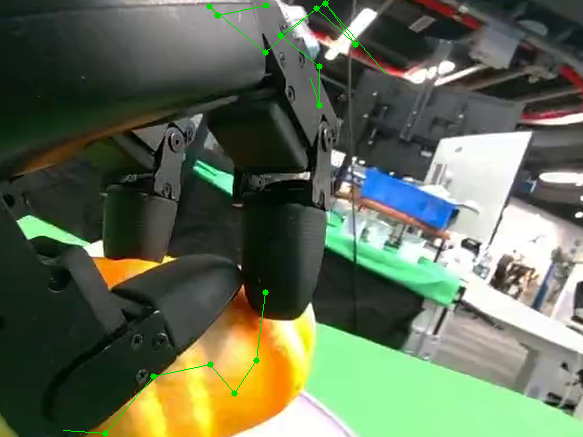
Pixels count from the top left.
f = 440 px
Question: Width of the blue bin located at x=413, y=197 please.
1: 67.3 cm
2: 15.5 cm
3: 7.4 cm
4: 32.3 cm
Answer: 3

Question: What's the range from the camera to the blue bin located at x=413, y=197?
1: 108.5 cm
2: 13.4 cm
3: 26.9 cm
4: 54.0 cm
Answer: 1

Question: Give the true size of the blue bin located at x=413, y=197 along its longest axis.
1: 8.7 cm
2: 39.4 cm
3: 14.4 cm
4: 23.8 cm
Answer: 4

